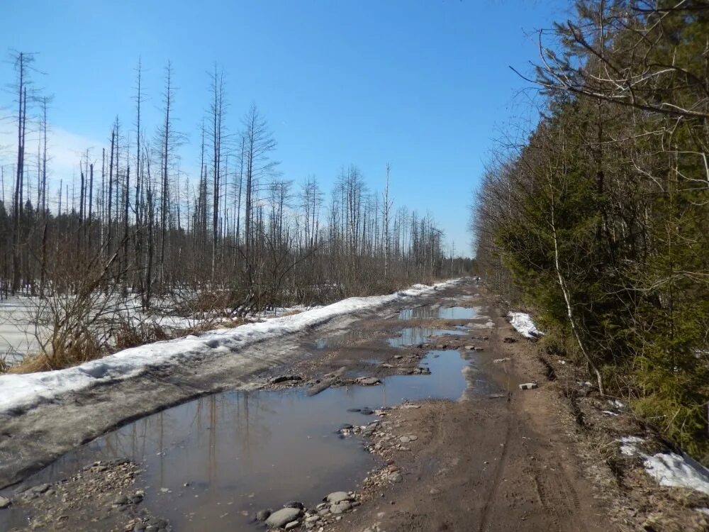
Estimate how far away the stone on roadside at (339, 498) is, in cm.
418.4
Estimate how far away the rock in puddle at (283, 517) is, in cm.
382.4
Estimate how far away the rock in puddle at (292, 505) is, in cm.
405.5
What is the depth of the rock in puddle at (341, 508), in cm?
399.8
